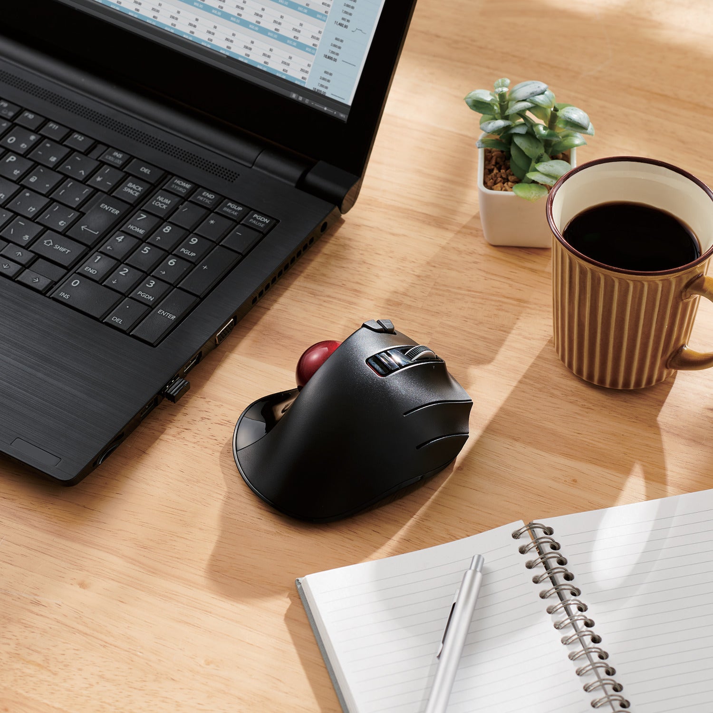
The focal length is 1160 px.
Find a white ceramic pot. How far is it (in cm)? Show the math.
Location: (513, 214)
Edges: (477, 184), (551, 246)
Apparent span = √((551 − 477)² + (246 − 184)²) = 97 px
Physical span ≈ 5.5 cm
Depth = focal length × physical span / apparent span = 1160 × 5.5 / 97 = 65.8 cm
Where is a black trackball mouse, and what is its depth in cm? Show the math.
Location: (353, 426)
Edges: (246, 480), (451, 377)
Apparent span = √((451 − 246)² + (480 − 377)²) = 229 px
Physical span ≈ 10.9 cm
Depth = focal length × physical span / apparent span = 1160 × 10.9 / 229 = 55.2 cm
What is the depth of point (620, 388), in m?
0.603
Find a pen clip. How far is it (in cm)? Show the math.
Location: (448, 623)
Edges: (437, 658), (458, 587)
Apparent span = √((458 − 437)² + (658 − 587)²) = 74 px
Physical span ≈ 3.3 cm
Depth = focal length × physical span / apparent span = 1160 × 3.3 / 74 = 51.7 cm
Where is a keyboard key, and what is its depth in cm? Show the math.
Location: (86, 296)
Edges: (56, 288), (115, 303)
Apparent span = √((115 − 56)² + (303 − 288)²) = 61 px
Physical span ≈ 3.2 cm
Depth = focal length × physical span / apparent span = 1160 × 3.2 / 61 = 60.9 cm
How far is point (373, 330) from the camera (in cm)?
56.5
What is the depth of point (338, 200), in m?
0.657
